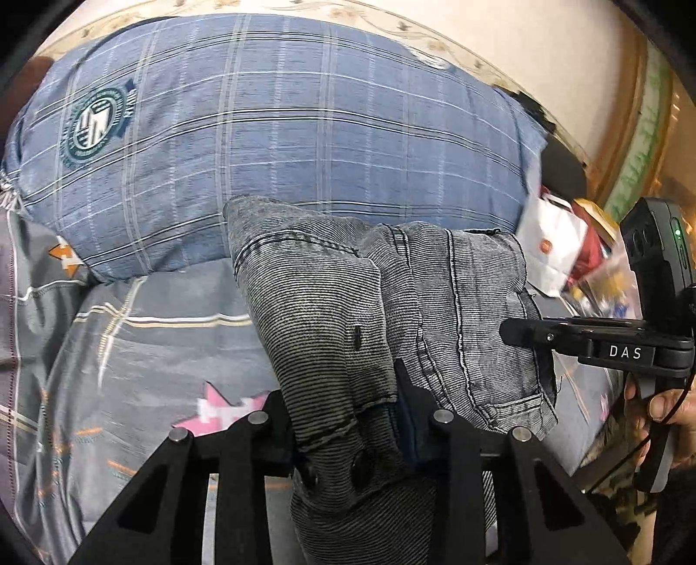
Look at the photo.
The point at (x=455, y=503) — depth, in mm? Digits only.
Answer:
41
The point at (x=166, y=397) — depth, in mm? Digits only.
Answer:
204
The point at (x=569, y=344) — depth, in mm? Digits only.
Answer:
125
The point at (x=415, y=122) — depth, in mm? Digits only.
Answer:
389
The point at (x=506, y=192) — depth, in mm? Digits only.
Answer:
525
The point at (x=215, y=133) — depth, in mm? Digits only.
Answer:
289
